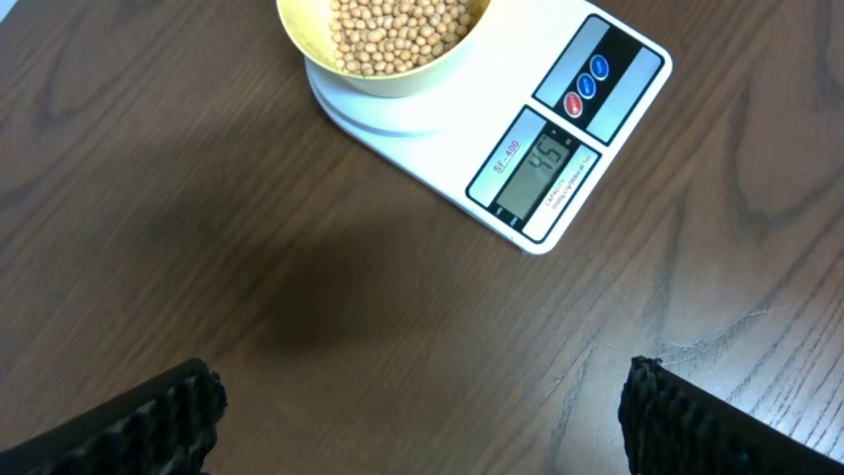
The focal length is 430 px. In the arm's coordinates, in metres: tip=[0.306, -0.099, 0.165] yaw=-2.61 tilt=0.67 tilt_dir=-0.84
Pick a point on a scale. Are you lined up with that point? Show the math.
Scale: pixel (508, 137)
Spot straight below the gripper: (466, 350)
Error right in the image ≈ 0.027 m
Error up in the image ≈ 0.125 m
Image right, in the arm's axes = (cos(yaw), sin(yaw)) = (cos(-2.61), sin(-2.61)) = (-0.862, -0.507)
Image up, in the arm's axes = (-sin(yaw), cos(yaw)) = (0.507, -0.862)
Move = error right · image right + error up · image up = 0.027 · (-0.862, -0.507) + 0.125 · (0.507, -0.862) = (0.040, -0.121) m
Target = tip + move = (0.306, -0.099) + (0.040, -0.121) = (0.346, -0.220) m
Distance to move = √(0.040² + (-0.121)²) = 0.127 m
Lined up (within 0.02 m)? 0.127 ≥ 0.02, so no
